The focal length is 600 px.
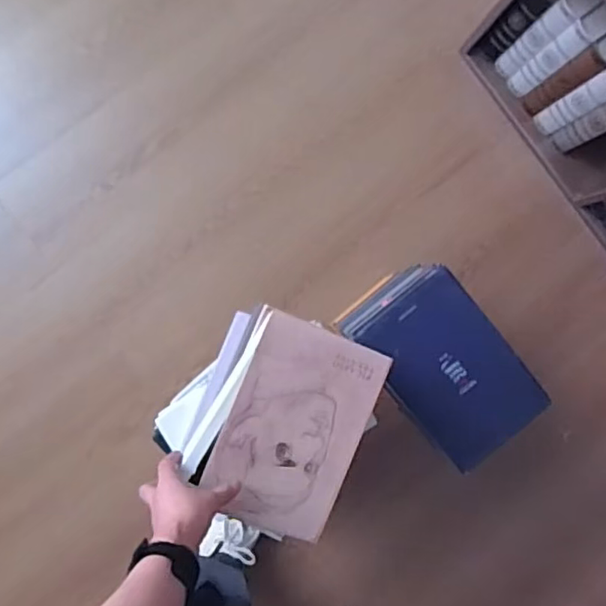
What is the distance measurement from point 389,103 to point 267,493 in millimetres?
848

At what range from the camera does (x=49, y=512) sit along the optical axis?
120.4 cm

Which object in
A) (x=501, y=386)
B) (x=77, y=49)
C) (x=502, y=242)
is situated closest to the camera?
(x=501, y=386)

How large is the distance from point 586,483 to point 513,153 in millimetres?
722

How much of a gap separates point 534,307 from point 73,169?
0.987 metres

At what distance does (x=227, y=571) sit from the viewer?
1.057 m

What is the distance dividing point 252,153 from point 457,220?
17.87 inches

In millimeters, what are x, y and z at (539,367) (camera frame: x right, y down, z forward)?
(509, 138, 1291)

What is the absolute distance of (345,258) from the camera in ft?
4.119

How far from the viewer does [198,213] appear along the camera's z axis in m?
1.210

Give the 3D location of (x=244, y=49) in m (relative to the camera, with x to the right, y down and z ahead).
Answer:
(-0.116, -0.506, 1.197)

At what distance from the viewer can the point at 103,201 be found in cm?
118.1

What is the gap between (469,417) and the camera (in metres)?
0.900

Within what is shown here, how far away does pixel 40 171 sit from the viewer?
116.5 centimetres

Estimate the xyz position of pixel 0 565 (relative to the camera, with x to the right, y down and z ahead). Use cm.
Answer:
(-60.7, 52.7, 120.4)

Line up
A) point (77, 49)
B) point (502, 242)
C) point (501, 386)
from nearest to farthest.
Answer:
point (501, 386), point (77, 49), point (502, 242)

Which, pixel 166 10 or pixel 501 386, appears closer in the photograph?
pixel 501 386

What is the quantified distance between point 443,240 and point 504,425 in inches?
19.54

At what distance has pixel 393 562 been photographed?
4.172 feet

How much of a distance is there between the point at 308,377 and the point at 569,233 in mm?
833

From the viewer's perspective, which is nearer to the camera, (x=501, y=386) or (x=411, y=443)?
(x=501, y=386)

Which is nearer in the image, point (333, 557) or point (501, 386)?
point (501, 386)

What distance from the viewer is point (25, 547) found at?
1.205 m
